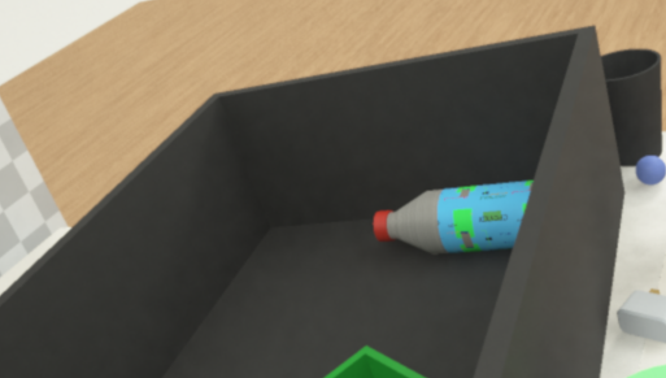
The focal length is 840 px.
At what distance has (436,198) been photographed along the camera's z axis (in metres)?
0.78

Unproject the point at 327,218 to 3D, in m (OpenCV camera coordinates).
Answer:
(-0.006, 0.033, 0.932)

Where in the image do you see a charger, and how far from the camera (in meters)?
[653, 316], 0.608 meters

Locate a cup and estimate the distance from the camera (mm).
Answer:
[635,101], 803 mm

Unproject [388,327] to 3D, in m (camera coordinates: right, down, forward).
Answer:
(0.048, 0.121, 0.728)

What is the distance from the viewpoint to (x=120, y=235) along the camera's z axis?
28.98 inches

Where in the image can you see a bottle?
(458, 218)

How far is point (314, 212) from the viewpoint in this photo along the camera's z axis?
0.93 metres

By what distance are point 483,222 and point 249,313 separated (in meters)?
0.24

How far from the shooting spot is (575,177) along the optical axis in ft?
1.94

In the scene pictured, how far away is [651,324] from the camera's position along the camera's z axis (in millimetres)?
611

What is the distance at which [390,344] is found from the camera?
2.319ft

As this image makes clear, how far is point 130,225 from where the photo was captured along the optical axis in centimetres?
75.0

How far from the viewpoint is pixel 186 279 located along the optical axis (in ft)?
2.67
